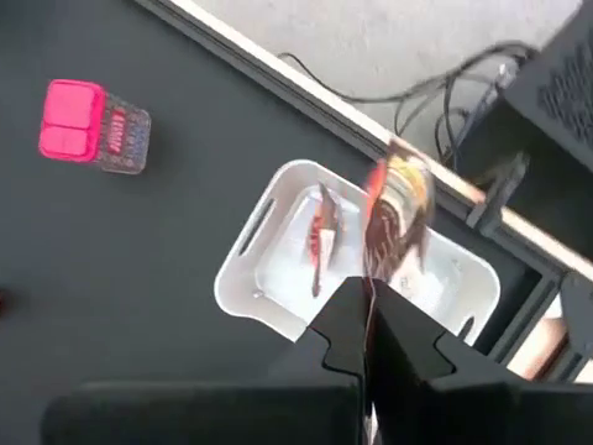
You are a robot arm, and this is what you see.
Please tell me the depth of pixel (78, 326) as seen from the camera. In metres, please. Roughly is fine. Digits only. 0.43
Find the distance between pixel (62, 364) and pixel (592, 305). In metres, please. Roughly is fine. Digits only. 0.52
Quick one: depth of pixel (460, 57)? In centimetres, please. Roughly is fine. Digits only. 117
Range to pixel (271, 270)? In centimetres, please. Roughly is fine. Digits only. 40
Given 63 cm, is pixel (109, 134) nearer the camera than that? Yes
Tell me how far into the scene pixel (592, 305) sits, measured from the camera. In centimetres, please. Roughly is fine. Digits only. 33
